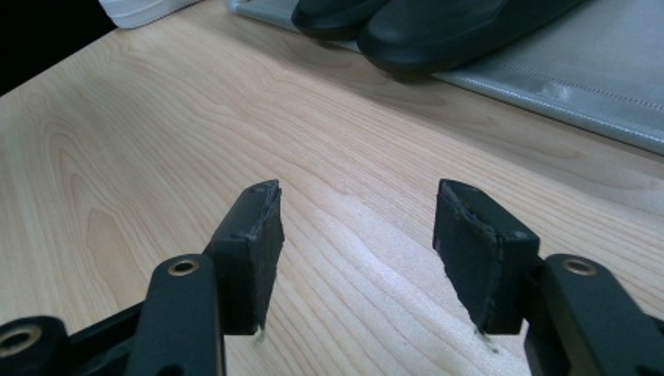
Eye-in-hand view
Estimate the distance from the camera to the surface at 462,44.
About 0.213 m from the camera.
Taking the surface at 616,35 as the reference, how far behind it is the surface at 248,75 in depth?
Around 0.090 m deeper.
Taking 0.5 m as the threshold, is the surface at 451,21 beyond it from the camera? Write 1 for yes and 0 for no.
0
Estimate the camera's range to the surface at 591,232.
Depth: 0.156 m.
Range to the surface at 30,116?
I'd estimate 0.371 m.
